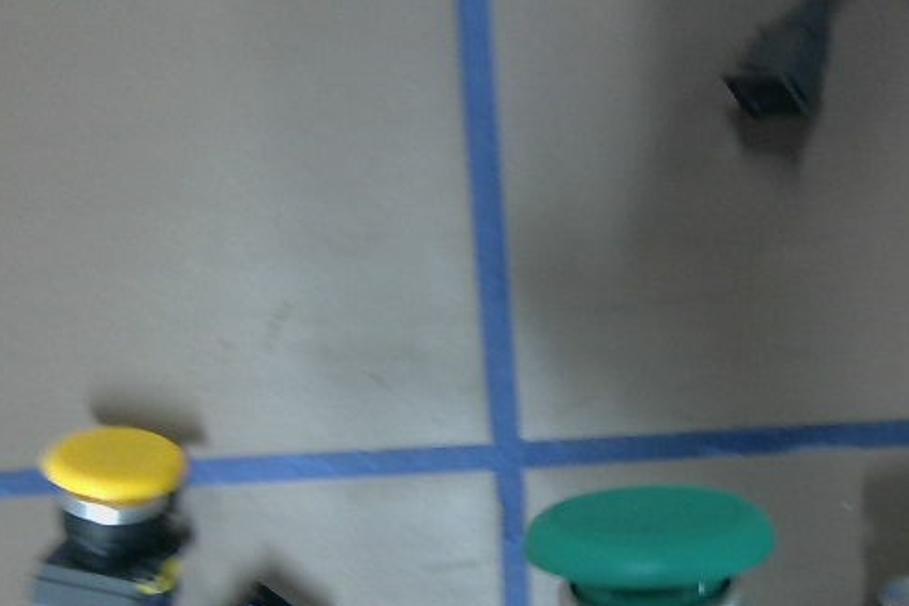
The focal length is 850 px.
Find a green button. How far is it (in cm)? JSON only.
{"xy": [655, 547], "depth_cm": 14.1}
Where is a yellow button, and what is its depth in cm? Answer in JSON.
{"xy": [113, 465], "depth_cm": 25.9}
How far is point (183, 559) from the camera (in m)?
0.30
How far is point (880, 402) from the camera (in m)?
0.29
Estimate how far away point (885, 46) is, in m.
0.26
